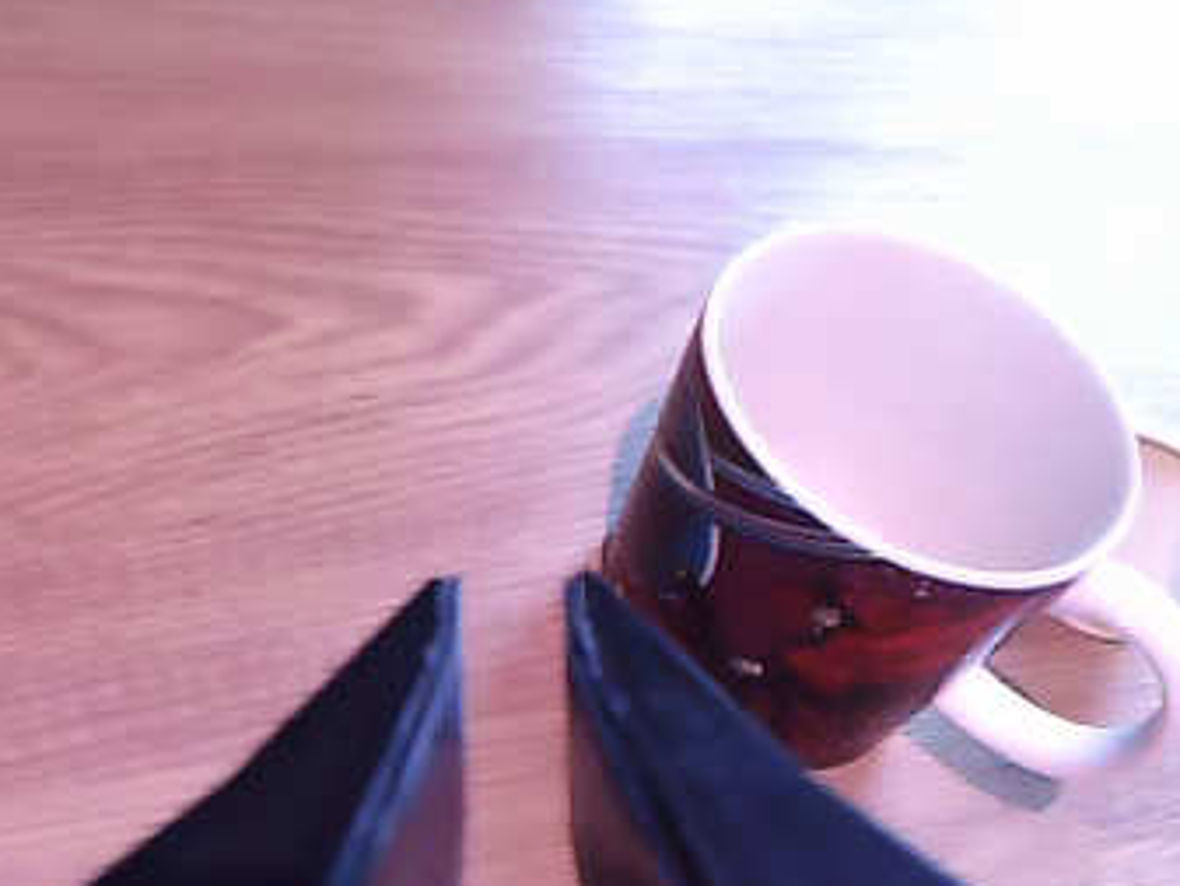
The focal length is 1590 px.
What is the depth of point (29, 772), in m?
0.283
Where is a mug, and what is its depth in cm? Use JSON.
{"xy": [891, 471], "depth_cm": 33.8}
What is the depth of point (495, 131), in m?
0.432
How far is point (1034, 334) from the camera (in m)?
0.309
